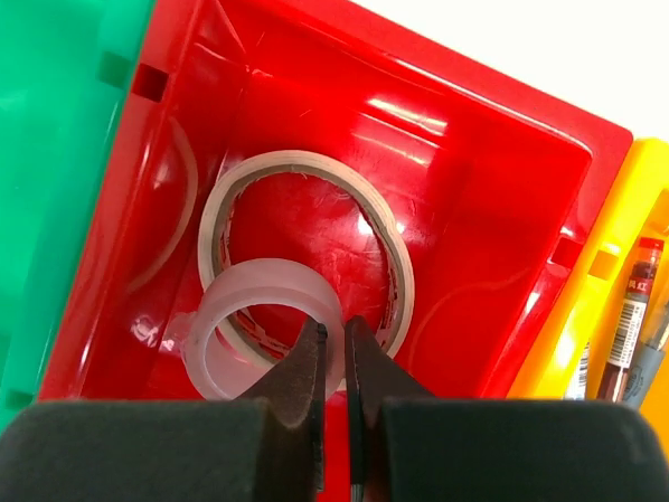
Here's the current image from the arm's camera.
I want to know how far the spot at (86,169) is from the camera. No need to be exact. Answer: Approximately 10 centimetres
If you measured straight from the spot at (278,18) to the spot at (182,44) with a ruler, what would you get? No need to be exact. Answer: Approximately 2 centimetres
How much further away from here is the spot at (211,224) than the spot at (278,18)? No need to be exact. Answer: Approximately 6 centimetres
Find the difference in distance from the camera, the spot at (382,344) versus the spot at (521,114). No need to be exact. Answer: Approximately 7 centimetres
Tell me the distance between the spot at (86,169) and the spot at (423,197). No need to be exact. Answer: Approximately 12 centimetres
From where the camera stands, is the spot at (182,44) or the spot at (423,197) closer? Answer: The spot at (182,44)
